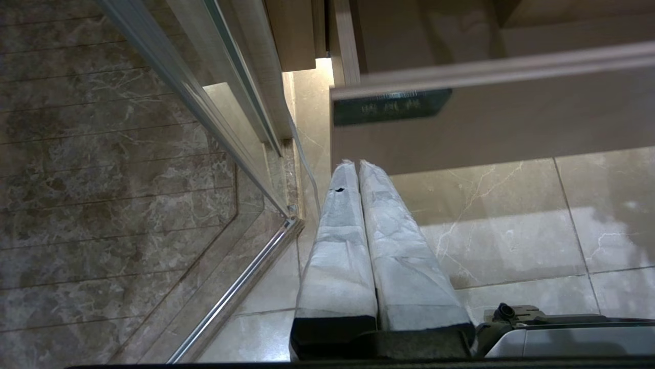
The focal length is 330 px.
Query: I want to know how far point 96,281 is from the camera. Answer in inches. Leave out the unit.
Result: 24.6
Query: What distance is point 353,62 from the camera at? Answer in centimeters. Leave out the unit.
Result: 34.5
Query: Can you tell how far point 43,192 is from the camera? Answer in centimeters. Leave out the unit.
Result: 67.1
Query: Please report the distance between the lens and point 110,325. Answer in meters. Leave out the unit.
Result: 0.606
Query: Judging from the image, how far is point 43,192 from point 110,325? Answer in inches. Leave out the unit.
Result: 12.2
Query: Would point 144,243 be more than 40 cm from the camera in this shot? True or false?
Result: true
